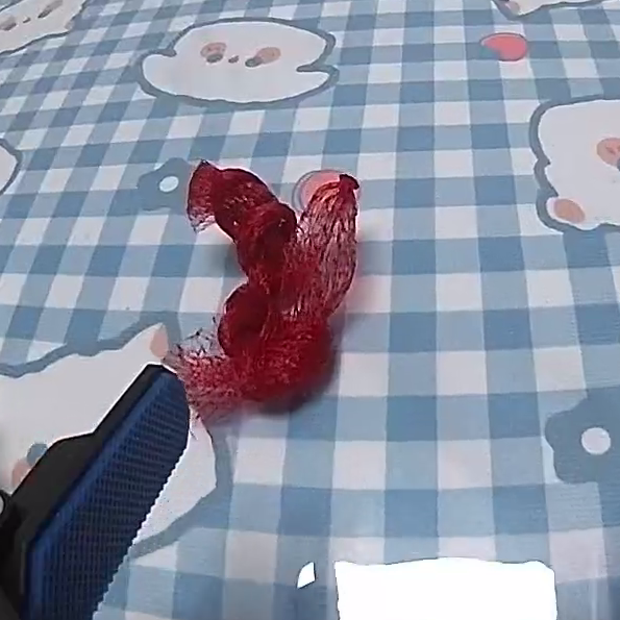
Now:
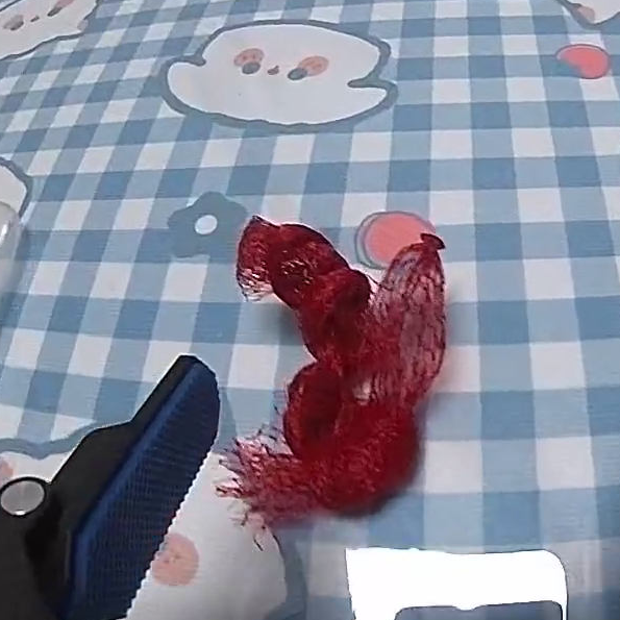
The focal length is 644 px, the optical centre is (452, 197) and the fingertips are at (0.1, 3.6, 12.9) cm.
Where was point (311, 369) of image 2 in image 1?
[244, 288]
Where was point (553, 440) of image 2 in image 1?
[452, 353]
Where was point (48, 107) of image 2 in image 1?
[37, 94]
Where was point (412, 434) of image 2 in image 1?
[326, 341]
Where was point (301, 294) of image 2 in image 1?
[238, 224]
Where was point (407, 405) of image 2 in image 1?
[323, 316]
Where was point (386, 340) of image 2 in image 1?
[308, 263]
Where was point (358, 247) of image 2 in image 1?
[295, 198]
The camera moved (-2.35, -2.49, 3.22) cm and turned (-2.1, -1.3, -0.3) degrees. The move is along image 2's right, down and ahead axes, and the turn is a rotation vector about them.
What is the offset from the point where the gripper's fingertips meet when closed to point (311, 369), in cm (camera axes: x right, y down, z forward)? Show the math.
Same point in image 1: (244, 288)
Lens distortion: small
Without the rotation = (244, 288) rotated by (2.1, 1.3, 0.3) degrees = (260, 262)
Parallax in y = 262 - 369 = -107 px
Pixels from centre = 262 - 197 = 65 px
Depth = (focal length * move down - pixels from centre * move ahead) / parallax = (644 * (-2.49) - 65 * 3.22) / (-107) = (-1603.56 - 209.3) / (-107) = -1812.86 / (-107) = 16.9 cm
Right of the camera: about -3.9 cm
Down from the camera: about 4.7 cm
From the fingertips = (right, down, depth) - fingertips = (-3.9, 4.7, 16.9) - (0.1, 3.6, 12.9) = (-4.0, 1.1, 4.0) cm
Would closing now pinch that exact spot? no
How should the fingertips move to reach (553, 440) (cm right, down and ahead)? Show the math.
Same point in image 1: (452, 353)
Lens distortion: too large to triangulate
Depth: about 16.4 cm
Right of the camera: about 2.7 cm
Down from the camera: about 6.6 cm
From the fingertips = (right, down, depth) - fingertips = (2.7, 6.6, 16.4) - (0.1, 3.6, 12.9) = (2.6, 3.0, 3.5) cm
Would closing now pinch that exact spot? no
